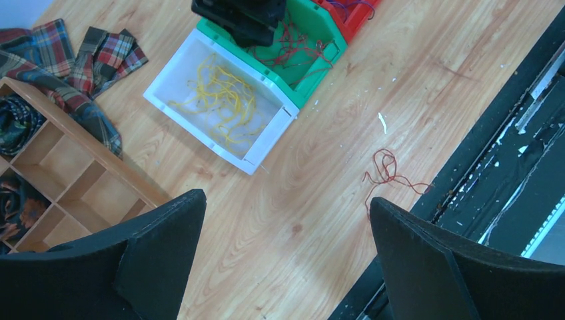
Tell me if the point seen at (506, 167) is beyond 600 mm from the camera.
No.

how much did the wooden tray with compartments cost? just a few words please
can't tell from the photo

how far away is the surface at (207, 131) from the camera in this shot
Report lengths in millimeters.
~457 mm.

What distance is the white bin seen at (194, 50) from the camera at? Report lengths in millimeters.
~410 mm.

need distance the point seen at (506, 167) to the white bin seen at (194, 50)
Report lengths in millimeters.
~488 mm.

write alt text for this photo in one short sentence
a gripper's view of a wood-look surface with colored bins of string, a wooden compartment tray and plaid cloth.

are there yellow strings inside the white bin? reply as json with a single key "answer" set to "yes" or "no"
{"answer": "yes"}

